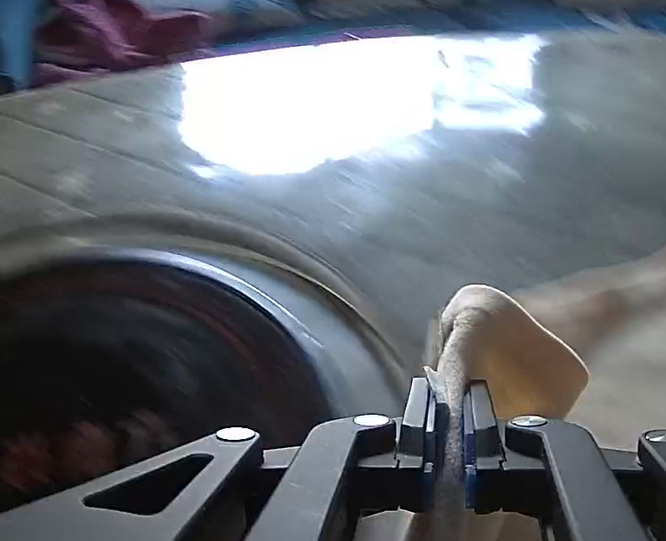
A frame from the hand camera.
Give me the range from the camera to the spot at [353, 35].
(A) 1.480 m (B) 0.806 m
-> A
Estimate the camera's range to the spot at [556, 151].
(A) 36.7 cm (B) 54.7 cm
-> A
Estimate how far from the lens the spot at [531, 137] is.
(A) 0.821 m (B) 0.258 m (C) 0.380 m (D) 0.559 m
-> C
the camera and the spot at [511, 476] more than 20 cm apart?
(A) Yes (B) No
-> B
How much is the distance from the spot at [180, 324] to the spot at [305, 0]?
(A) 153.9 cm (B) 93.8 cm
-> A
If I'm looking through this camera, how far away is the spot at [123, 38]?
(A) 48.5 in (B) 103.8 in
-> A
